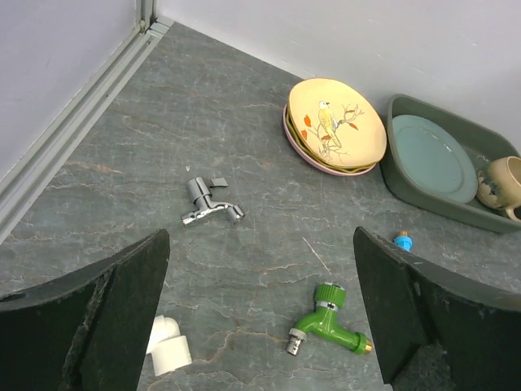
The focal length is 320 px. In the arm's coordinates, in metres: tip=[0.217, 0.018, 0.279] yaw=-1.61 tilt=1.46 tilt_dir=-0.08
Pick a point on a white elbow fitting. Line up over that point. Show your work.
White elbow fitting: pixel (167, 346)
Where the gripper would land: (187, 333)
Offset right in the picture: about -0.021 m
Offset up in the picture: about -0.019 m
Picture right, in the arm's axes = (cos(yaw), sin(yaw)) = (cos(-1.61), sin(-1.61)) = (-0.039, -0.999)
Picture up, in the arm's axes = (-sin(yaw), cos(yaw)) = (0.999, -0.039)
Move = offset right * picture right + offset up * picture up = -0.021 * (-0.039, -0.999) + (-0.019) * (0.999, -0.039) = (-0.018, 0.022) m
Target = tip + move = (0.217, 0.018) + (-0.018, 0.022) = (0.199, 0.040) m
Distance to move = sqrt((-0.018)^2 + 0.022^2) = 0.028 m
Lined up before the move (within 0.02 m)? 0.028 >= 0.02, so no
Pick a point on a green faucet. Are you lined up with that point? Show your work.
Green faucet: pixel (330, 296)
Where the gripper would land: (187, 333)
Offset right in the picture: about 0.171 m
Offset up in the picture: about 0.049 m
Picture right, in the arm's axes = (cos(yaw), sin(yaw)) = (cos(-1.61), sin(-1.61)) = (-0.039, -0.999)
Picture up, in the arm's axes = (-sin(yaw), cos(yaw)) = (0.999, -0.039)
Move = offset right * picture right + offset up * picture up = 0.171 * (-0.039, -0.999) + 0.049 * (0.999, -0.039) = (0.042, -0.173) m
Target = tip + move = (0.217, 0.018) + (0.042, -0.173) = (0.259, -0.155) m
Distance to move = sqrt(0.042^2 + (-0.173)^2) = 0.178 m
Lined up (within 0.02 m)? 0.178 >= 0.02, so no
